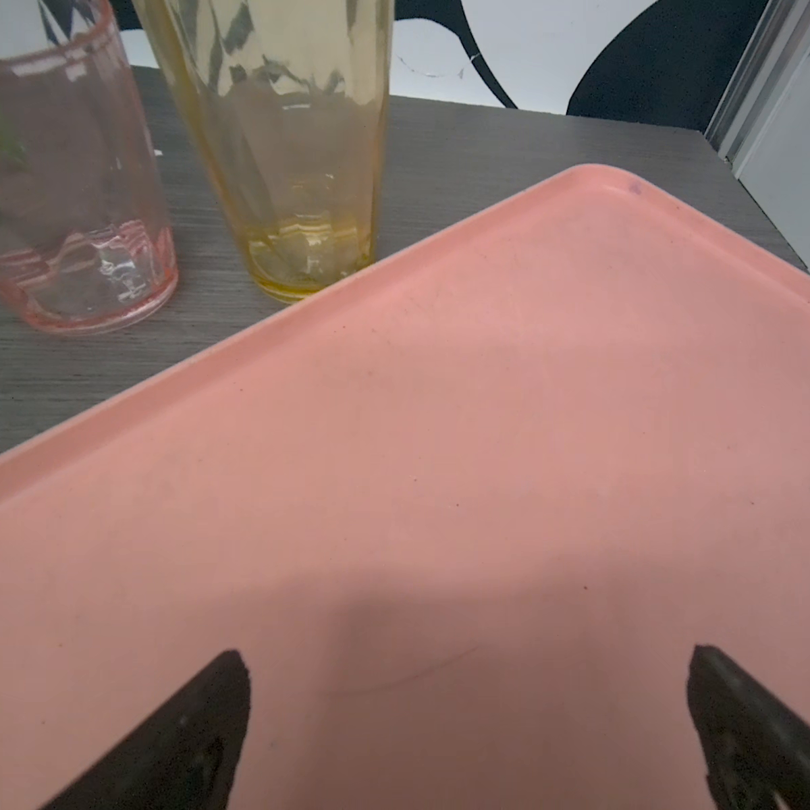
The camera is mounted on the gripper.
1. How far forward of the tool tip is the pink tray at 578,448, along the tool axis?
Still 95 mm.
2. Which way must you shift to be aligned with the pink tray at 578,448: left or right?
Going by the photo, right.
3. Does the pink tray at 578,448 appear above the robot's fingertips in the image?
Yes.
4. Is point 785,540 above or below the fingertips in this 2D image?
In the 2D image, point 785,540 is above the fingertips.
